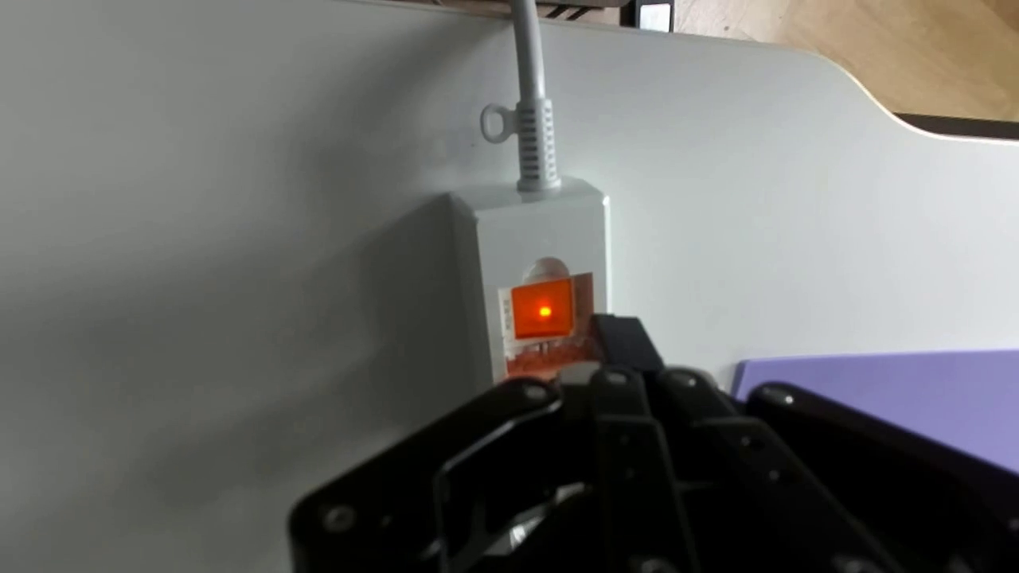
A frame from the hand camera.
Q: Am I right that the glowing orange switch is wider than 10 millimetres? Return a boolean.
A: true
